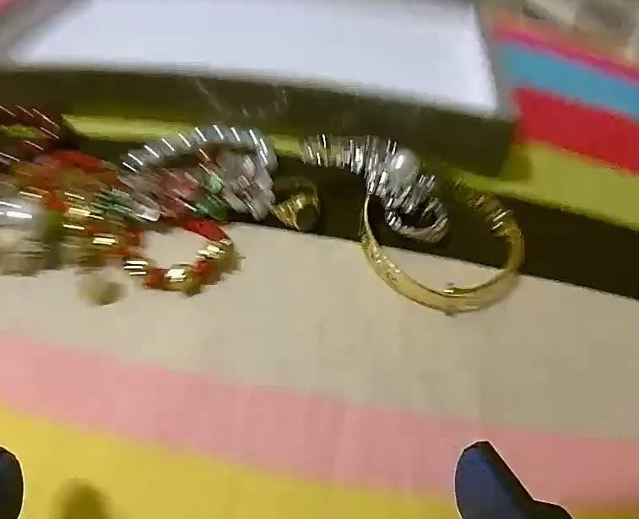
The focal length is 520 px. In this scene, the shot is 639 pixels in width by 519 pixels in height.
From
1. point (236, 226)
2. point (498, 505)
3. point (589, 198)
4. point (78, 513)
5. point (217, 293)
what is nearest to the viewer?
point (498, 505)

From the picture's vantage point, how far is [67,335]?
14.7 cm

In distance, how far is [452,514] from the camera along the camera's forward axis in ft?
0.419

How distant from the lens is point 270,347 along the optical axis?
156mm

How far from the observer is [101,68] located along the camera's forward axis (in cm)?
21.3

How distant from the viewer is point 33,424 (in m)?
0.125

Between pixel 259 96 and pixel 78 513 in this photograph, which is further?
pixel 259 96

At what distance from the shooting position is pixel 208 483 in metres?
0.124

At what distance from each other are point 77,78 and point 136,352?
14.6cm

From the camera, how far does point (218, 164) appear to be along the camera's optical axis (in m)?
0.190

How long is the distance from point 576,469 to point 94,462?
146 mm

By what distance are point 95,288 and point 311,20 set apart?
0.279 metres

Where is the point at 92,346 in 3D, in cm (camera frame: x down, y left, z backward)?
(2.6, 6.9, -14.6)

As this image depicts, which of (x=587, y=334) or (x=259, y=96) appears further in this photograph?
(x=259, y=96)

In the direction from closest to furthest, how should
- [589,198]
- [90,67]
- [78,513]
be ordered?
[78,513], [90,67], [589,198]

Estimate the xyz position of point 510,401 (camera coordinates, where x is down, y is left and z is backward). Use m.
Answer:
(0.044, -0.063, -0.157)

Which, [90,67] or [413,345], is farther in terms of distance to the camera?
[90,67]

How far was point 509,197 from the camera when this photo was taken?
0.235 metres

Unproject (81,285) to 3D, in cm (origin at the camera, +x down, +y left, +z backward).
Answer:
(0.8, 7.9, -16.2)

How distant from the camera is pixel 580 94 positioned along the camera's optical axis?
0.356 metres

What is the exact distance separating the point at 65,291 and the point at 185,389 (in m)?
0.057

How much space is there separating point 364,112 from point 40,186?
0.133 m

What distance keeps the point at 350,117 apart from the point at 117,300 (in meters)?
0.121
